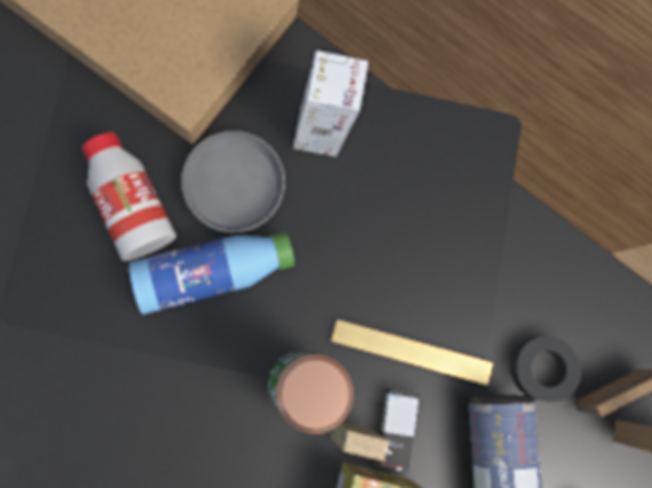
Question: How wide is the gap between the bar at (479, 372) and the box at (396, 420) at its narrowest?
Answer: about 0.024 meters

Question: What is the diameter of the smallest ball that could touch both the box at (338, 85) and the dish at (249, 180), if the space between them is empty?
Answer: about 0.021 meters

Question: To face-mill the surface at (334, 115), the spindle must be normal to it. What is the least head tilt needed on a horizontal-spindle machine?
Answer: about 0 deg

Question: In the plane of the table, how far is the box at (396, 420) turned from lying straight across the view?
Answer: about 81 deg

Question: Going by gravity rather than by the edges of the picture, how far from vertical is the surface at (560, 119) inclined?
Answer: about 0 deg

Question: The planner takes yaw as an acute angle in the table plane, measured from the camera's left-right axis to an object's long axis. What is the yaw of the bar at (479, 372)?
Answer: about 15 deg

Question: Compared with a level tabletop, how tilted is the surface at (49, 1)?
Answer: about 0 deg

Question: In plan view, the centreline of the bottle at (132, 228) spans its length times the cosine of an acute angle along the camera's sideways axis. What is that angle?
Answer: about 63 deg

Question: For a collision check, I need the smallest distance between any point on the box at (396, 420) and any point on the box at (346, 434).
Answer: about 0.009 meters

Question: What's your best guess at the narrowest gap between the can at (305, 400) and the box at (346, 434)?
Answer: about 0.017 meters

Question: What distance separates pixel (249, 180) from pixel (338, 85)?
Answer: about 0.149 meters

